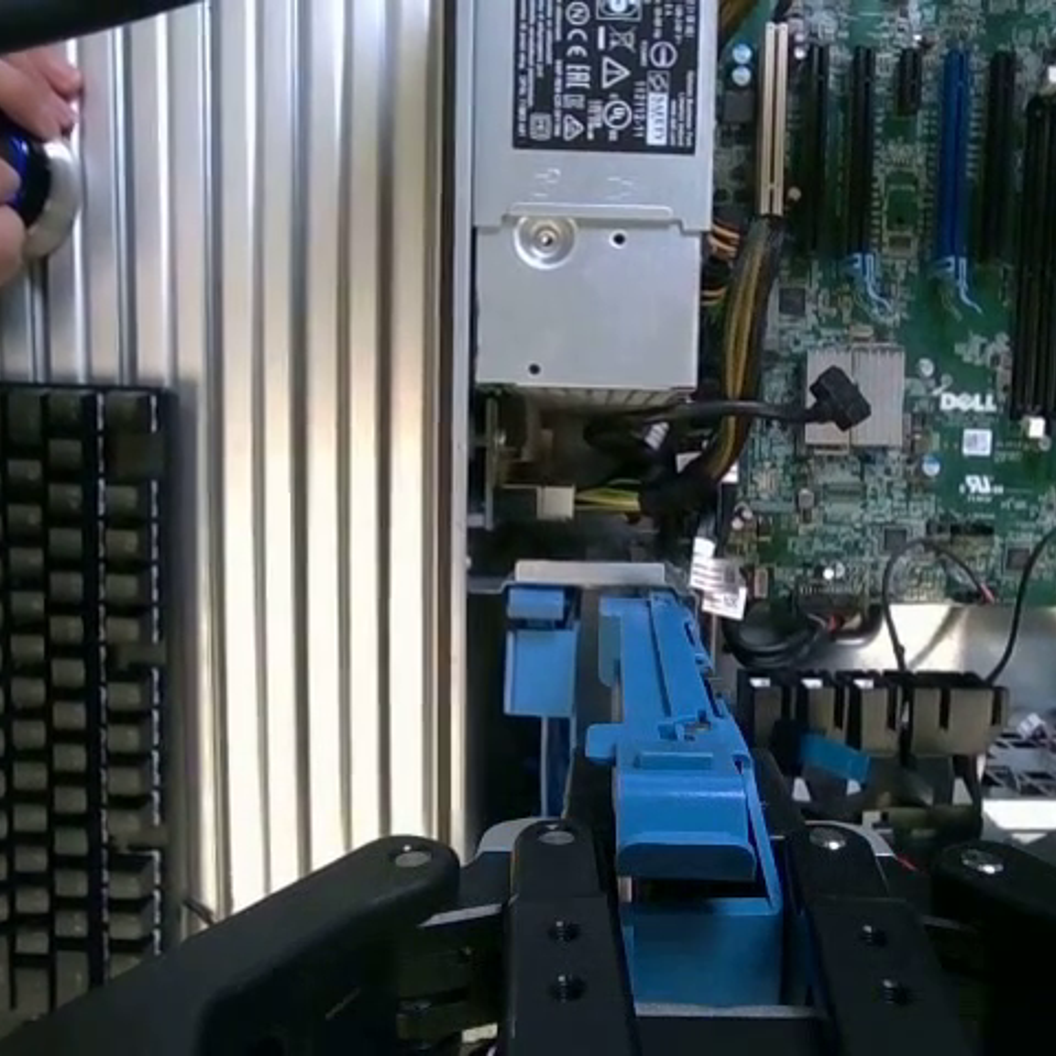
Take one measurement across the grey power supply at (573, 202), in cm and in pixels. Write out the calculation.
Real size ≈ 6.6 cm
Endpoints: (474, 202), (711, 202)
Apparent size = 711 - 474 = 237 px
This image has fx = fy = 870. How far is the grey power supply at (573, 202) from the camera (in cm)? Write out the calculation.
Depth = focal length * real size / apparent size = 870 * 6.6 / 237 = 24.2 cm
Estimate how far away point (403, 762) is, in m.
0.425
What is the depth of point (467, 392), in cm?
24.1
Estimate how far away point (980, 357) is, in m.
0.396
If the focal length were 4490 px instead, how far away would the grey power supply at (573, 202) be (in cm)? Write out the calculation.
Depth = focal length * real size / apparent size = 4490 * 6.6 / 237 = 125.0 cm
